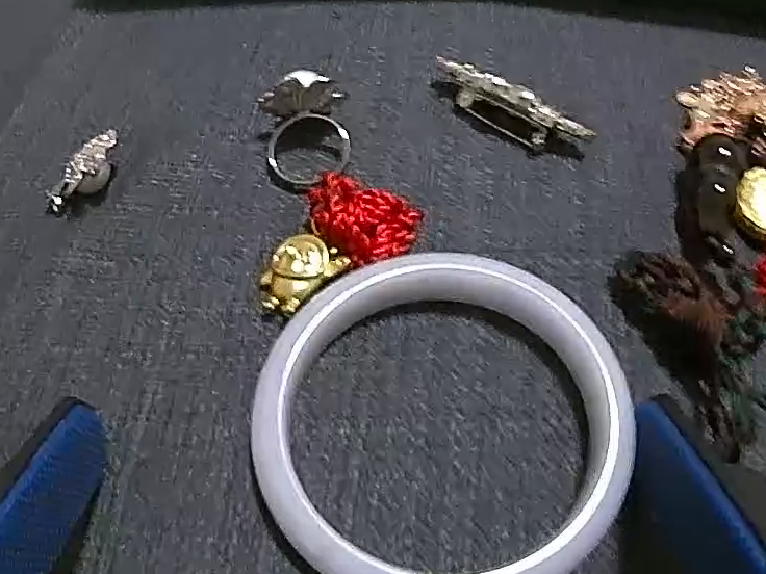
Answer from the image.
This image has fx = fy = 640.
- The silver brooch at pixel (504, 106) won't move. To reach it, does the red charm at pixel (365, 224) go up or down in the image?
- up
- The red charm stays where it is. Does the silver brooch need to be moved left or right to reach it?
- left
